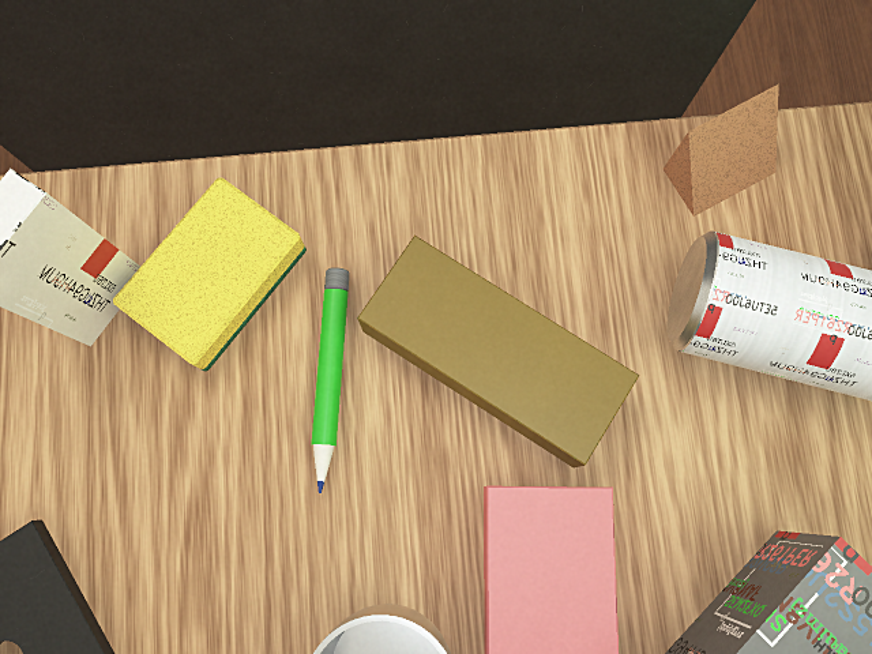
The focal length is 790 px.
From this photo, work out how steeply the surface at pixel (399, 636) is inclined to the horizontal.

0 deg.

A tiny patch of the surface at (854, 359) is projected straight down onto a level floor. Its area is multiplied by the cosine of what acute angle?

42 deg.

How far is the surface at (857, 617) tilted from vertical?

90 deg.

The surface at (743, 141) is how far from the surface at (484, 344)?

18.9 centimeters.

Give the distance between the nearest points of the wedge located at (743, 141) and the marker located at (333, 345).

19.7 centimeters.

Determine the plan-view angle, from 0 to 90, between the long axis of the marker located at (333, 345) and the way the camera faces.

3 deg.

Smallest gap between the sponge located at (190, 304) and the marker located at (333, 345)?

1.9 centimeters.

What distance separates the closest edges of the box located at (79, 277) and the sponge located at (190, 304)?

0.5 centimeters.

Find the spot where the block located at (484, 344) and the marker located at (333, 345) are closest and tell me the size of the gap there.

1.0 centimeters.

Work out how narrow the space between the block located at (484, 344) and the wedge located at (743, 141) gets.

10.9 centimeters.

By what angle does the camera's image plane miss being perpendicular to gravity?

12 deg.

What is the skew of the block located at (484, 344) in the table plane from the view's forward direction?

57 deg.

